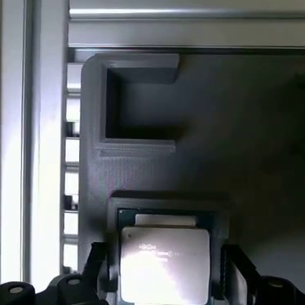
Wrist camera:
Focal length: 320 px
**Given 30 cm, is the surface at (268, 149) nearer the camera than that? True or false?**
True

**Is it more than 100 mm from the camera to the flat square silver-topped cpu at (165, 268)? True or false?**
True

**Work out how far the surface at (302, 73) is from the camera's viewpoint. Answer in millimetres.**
Approximately 159 mm

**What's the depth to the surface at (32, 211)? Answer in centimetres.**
Approximately 17.0 cm

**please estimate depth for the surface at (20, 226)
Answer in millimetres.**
Approximately 168 mm

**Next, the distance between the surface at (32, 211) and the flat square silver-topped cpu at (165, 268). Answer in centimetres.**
Approximately 7.7 cm

